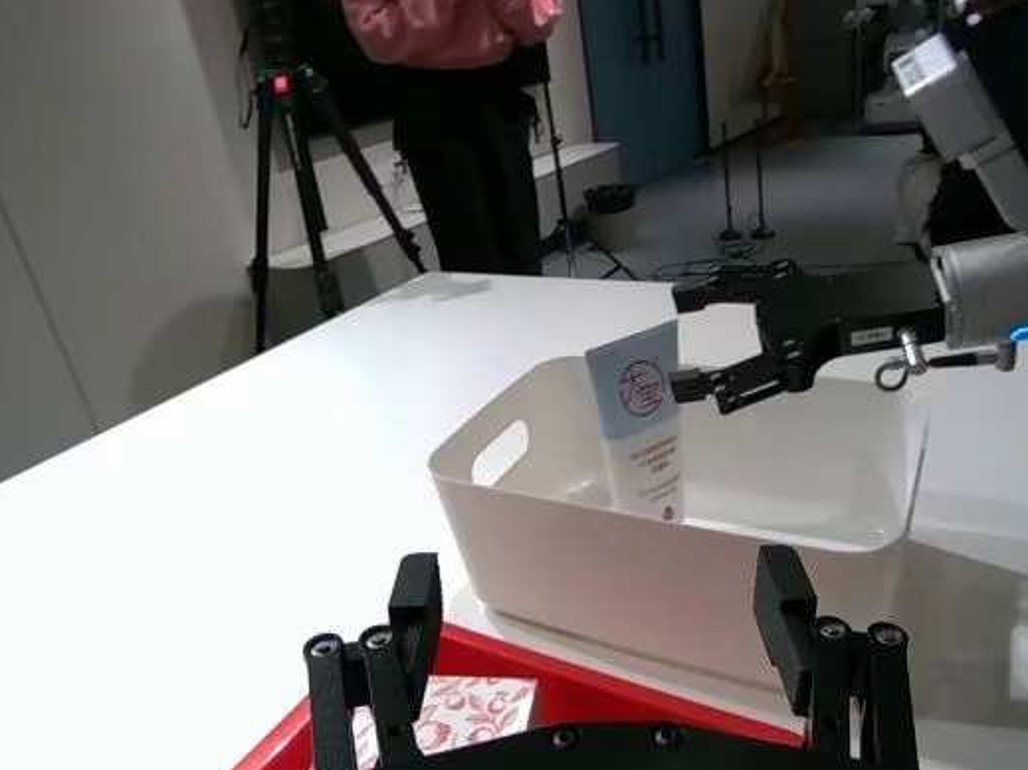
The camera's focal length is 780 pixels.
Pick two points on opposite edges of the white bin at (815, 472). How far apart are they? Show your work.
Physical size ≈ 29.6 cm
Edges: (433, 457), (899, 550)
Size in pixels = sqrt((899 - 433)^2 + (550 - 457)^2) = 475 px
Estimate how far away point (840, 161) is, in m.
4.734
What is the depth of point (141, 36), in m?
2.216
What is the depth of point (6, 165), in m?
1.990
